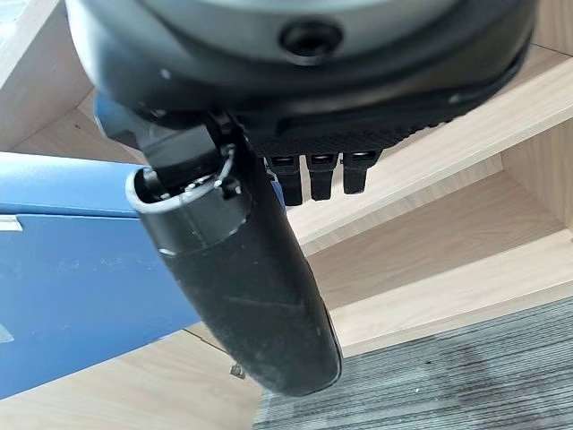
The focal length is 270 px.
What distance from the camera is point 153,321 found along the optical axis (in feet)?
0.609

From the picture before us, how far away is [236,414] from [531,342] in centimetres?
64.1

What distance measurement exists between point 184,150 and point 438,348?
705 mm

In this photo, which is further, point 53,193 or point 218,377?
point 218,377

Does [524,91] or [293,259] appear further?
[524,91]

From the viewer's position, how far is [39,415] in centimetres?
39.8

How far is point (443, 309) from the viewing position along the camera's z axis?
1.856 feet

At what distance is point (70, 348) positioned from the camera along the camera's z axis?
0.177 meters

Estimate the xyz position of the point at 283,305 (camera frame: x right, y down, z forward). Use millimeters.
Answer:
(0, 24, 79)

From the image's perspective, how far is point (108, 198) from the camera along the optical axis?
126 millimetres

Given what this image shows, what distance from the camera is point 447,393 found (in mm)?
538

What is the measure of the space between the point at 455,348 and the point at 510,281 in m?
0.179

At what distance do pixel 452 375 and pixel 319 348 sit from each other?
621 mm

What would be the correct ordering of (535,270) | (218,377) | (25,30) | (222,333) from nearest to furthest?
(222,333), (25,30), (535,270), (218,377)

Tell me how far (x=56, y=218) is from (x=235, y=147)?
0.340 ft

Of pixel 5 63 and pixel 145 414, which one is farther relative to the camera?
pixel 145 414

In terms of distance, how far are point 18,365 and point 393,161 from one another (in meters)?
0.431

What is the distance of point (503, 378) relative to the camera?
498mm

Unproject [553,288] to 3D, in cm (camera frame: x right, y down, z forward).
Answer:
(47.5, 11.3, 47.1)

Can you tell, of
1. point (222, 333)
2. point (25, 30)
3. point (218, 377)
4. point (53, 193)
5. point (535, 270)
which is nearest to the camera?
point (222, 333)

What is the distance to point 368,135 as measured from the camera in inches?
2.47

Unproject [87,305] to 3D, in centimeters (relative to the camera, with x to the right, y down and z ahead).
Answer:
(-11.3, 4.7, 15.5)

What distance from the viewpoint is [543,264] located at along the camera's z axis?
1.635 ft
